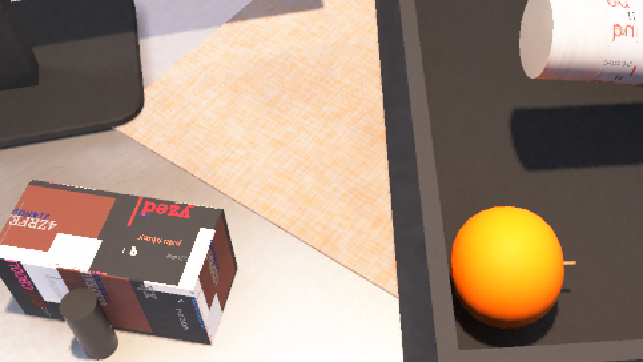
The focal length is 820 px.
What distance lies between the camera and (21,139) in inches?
26.78

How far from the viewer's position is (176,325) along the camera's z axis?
55.8 centimetres

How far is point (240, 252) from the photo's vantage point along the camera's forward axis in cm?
61.6

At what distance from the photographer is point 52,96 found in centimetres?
70.2

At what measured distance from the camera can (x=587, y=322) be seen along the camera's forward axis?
0.56 m

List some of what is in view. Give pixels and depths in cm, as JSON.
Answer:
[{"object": "cylinder", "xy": [88, 324], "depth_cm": 53.4}, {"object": "box", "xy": [119, 258], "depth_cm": 52.9}]

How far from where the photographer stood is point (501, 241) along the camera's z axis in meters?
0.51

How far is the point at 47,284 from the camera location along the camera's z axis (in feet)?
1.80
